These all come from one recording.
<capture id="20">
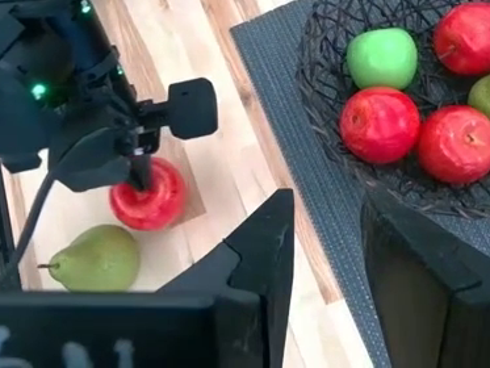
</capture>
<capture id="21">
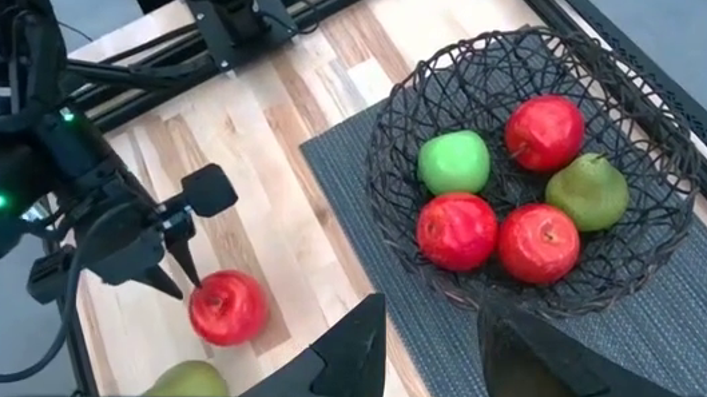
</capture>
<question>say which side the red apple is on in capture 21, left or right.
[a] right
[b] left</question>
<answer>[a]</answer>
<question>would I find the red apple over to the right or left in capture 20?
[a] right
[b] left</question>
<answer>[a]</answer>
